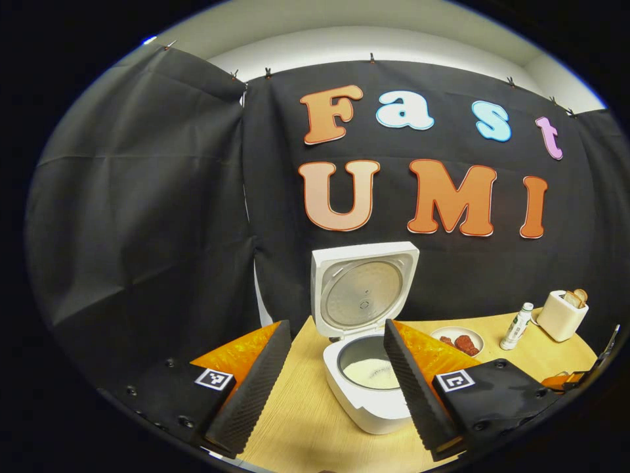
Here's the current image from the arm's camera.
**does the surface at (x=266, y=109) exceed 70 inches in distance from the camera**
no

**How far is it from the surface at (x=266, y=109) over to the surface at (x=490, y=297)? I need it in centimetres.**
135.9 centimetres

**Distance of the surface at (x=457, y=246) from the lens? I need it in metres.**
0.618 metres

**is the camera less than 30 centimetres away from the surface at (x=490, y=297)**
no

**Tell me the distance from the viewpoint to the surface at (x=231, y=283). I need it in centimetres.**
78.9 centimetres

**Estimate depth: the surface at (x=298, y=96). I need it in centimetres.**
73.4 centimetres

